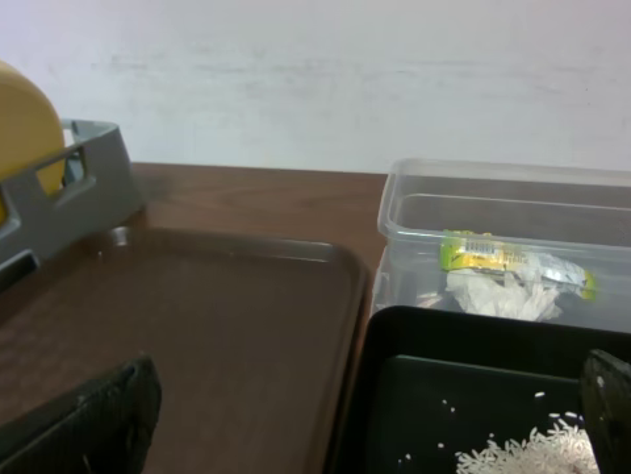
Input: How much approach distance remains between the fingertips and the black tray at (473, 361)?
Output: It's 6.9 inches.
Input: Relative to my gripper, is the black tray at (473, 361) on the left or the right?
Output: right
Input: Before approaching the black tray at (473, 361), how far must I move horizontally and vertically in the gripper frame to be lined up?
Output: The gripper should go 3.2 inches right and 5.6 inches down.
